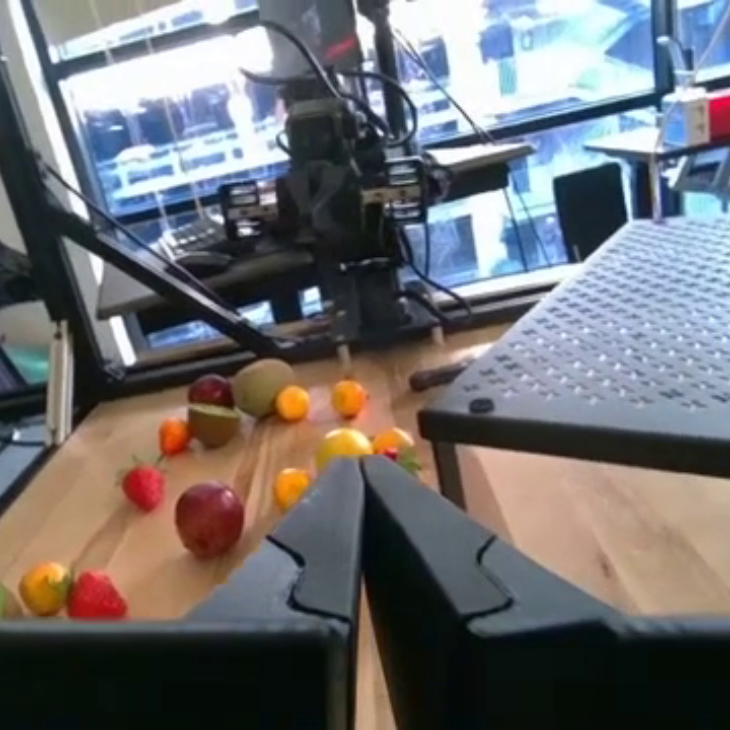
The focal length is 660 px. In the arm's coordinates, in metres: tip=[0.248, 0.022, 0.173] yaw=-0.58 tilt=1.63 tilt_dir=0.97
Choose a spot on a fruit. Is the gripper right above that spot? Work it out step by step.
Fruit: at (207, 509)
Where the gripper would land: below the image
Gap right in the image ≈ -0.112 m
Gap up in the image ≈ 0.282 m
Image right, in the arm's axes = (cos(yaw), sin(yaw)) = (cos(-0.58), sin(-0.58)) = (0.836, -0.548)
Image up, in the arm's axes = (-sin(yaw), cos(yaw)) = (0.548, 0.836)
Move = gap right × image right + gap up × image up = -0.112 × (0.836, -0.548) + 0.282 × (0.548, 0.836) = (0.061, 0.297) m
Target = tip + move = (0.248, 0.022) + (0.061, 0.297) = (0.309, 0.319) m
Distance to move = √(0.061² + 0.297²) = 0.303 m
Lined up (within 0.02 m)? 0.303 ≥ 0.02, so no
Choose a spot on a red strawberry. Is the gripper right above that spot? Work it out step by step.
Red strawberry: at (96, 601)
Where the gripper would land: below the image
Gap right in the image ≈ -0.180 m
Gap up in the image ≈ 0.234 m
Image right, in the arm's axes = (cos(yaw), sin(yaw)) = (cos(-0.58), sin(-0.58)) = (0.836, -0.548)
Image up, in the arm's axes = (-sin(yaw), cos(yaw)) = (0.548, 0.836)
Move = gap right × image right + gap up × image up = -0.180 × (0.836, -0.548) + 0.234 × (0.548, 0.836) = (-0.022, 0.294) m
Target = tip + move = (0.248, 0.022) + (-0.022, 0.294) = (0.226, 0.316) m
Distance to move = √((-0.022)² + 0.294²) = 0.295 m
Lined up (within 0.02 m)? 0.295 ≥ 0.02, so no
